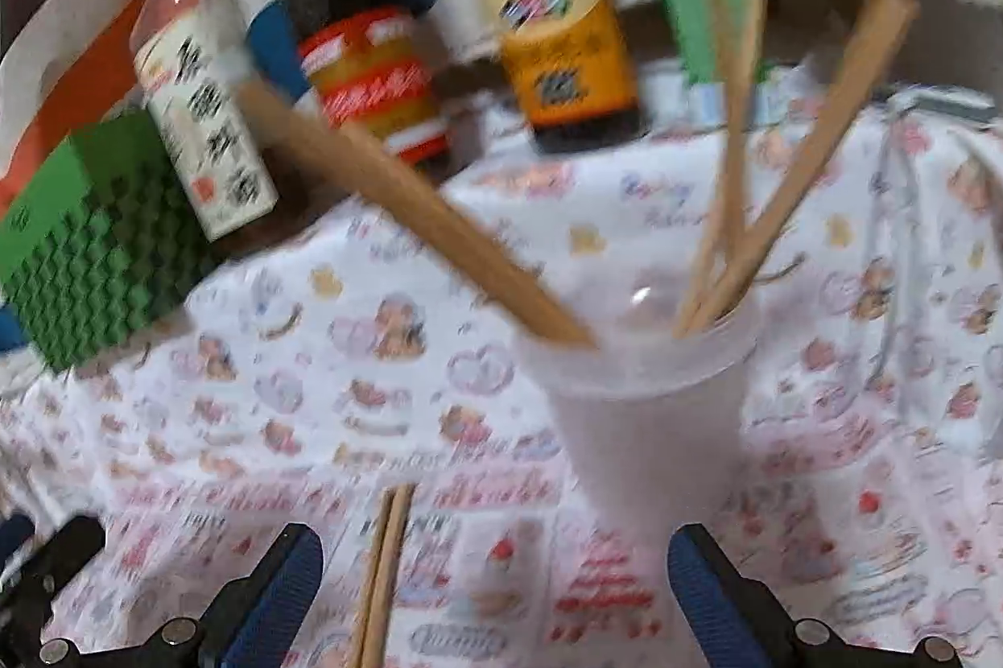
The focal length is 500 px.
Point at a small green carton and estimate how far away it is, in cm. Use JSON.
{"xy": [100, 235], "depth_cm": 20.6}
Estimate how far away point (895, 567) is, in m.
0.142
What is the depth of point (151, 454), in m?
0.348
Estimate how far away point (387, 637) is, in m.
0.201
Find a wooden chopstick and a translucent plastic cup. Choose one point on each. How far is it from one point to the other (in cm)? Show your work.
Wooden chopstick: pixel (395, 191), depth ≈ 12.7 cm
Translucent plastic cup: pixel (645, 409), depth ≈ 15.5 cm
Offset across the image ≈ 9.8 cm
Depth offset = 15.5 - 12.7 = 2.8 cm
Total distance = sqrt(offset across the image^2 + depth offset^2) = sqrt(9.8^2 + 2.8^2) = 10.2 cm
